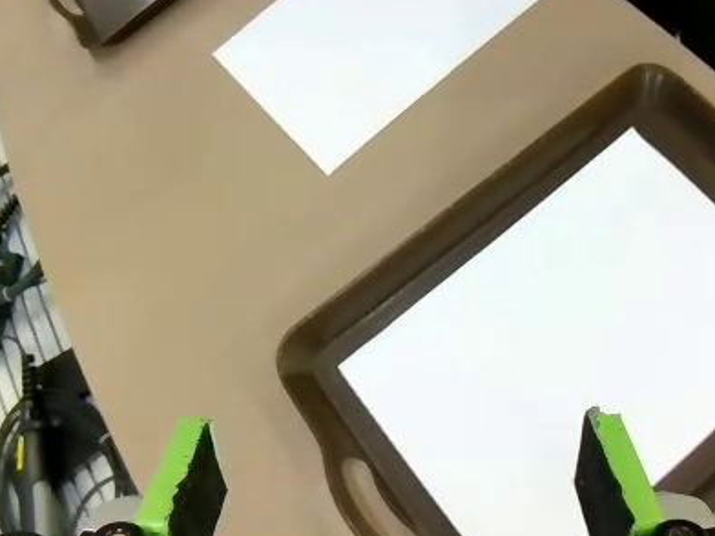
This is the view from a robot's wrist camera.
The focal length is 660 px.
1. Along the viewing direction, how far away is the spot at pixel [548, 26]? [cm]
roughly 54.6 centimetres
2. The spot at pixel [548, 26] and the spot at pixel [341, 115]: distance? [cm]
roughly 20.4 centimetres
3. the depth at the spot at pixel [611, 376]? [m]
roughly 0.433 metres
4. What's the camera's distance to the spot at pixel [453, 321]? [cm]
roughly 48.0 centimetres
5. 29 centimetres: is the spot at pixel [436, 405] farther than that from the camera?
yes
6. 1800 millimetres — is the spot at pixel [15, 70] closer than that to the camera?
yes
